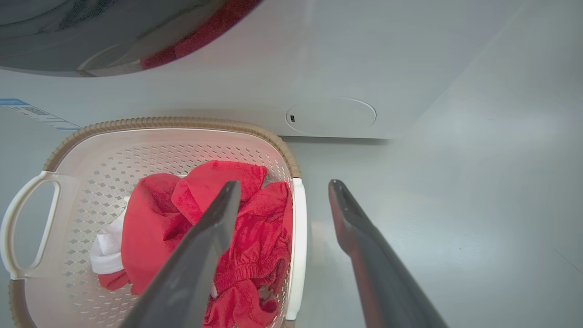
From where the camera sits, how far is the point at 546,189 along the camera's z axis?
0.952 feet

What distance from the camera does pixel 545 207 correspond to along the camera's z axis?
0.28 metres

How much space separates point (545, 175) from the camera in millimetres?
296
